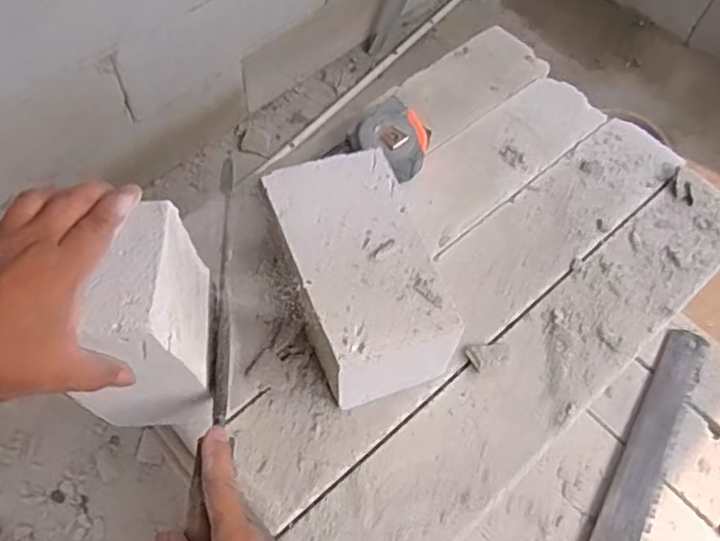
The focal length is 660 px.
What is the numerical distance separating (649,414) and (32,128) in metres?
1.205

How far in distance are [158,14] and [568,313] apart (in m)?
1.081

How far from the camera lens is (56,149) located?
1362 millimetres

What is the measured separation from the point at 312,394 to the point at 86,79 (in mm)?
1019

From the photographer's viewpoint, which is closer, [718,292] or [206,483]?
[206,483]

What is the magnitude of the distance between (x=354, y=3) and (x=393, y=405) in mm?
1456

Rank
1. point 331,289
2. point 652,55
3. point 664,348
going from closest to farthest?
point 331,289 → point 664,348 → point 652,55

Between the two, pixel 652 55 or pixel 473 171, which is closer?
pixel 473 171

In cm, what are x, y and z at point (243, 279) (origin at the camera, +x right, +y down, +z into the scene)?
(-11.1, 0.9, 62.1)

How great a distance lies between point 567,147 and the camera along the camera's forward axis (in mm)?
739

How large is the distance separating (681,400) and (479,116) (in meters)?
0.425

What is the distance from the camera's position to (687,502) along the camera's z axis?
743 millimetres

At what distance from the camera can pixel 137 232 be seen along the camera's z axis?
0.416m

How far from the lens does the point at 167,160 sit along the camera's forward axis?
1.596 m

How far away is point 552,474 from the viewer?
759mm

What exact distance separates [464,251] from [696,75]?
160.4 centimetres

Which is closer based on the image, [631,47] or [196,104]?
[196,104]

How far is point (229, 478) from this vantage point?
0.428 m

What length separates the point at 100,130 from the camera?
1415mm

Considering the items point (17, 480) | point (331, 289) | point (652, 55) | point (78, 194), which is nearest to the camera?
point (78, 194)

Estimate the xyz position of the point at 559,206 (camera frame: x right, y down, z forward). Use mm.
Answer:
(212, -68, 697)

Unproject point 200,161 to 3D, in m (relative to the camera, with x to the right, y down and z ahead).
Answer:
(-0.409, -0.281, 1.687)

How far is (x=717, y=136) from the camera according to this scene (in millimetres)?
1806
